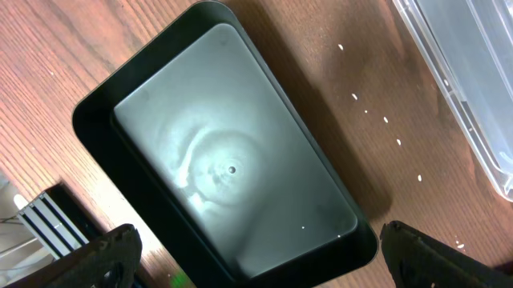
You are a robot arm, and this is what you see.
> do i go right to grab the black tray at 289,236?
yes
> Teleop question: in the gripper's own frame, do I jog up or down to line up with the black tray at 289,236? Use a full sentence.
For pointing at the black tray at 289,236, the required vertical shift in the gripper's own frame is down.
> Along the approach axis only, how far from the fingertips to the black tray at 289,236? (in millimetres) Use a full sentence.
To be level with the black tray at 289,236, the gripper must still advance 141 mm.
